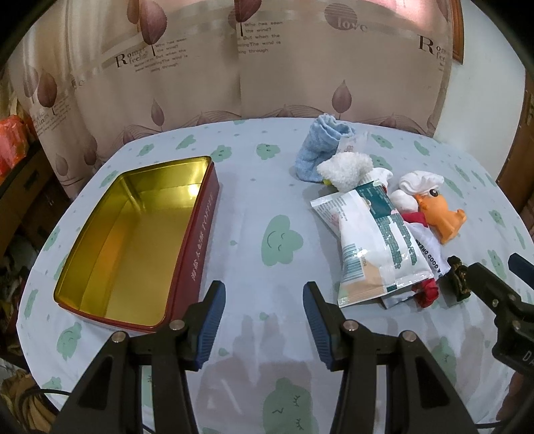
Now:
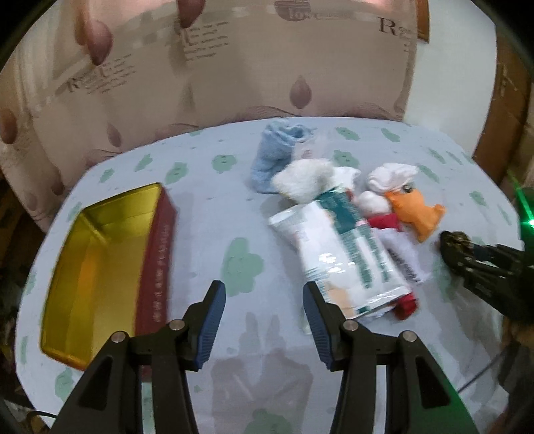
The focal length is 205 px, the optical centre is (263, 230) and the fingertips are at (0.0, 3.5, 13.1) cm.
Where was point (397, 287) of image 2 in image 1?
[423, 272]
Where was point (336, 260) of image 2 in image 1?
[371, 240]
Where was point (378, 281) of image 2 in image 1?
[406, 263]
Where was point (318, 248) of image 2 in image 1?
[355, 228]
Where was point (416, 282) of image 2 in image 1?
[438, 272]
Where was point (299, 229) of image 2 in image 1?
[339, 211]
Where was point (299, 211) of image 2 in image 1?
[339, 197]
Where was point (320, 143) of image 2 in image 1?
[360, 142]
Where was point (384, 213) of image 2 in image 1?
[413, 210]
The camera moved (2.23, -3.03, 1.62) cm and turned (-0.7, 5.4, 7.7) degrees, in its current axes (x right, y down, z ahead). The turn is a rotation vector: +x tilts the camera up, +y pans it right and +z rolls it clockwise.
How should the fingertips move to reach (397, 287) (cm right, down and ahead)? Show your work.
Same point in image 1: (423, 272)
Lens distortion: too large to triangulate
Estimated depth ≈ 13.7 cm
Right of the camera ≈ 11.0 cm
Down from the camera ≈ 4.7 cm
Offset = (right, down, depth) − fingertips = (11.0, 4.7, 13.7) − (0.0, 3.5, 13.1) = (11.0, 1.2, 0.6) cm
Between the fingers? no
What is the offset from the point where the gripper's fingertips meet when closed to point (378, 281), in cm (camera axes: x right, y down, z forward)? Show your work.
Same point in image 1: (406, 263)
Lens distortion: too large to triangulate
Estimated depth ≈ 14.4 cm
Right of the camera ≈ 9.3 cm
Down from the camera ≈ 4.2 cm
Offset = (right, down, depth) − fingertips = (9.3, 4.2, 14.4) − (0.0, 3.5, 13.1) = (9.3, 0.7, 1.3) cm
Between the fingers? no
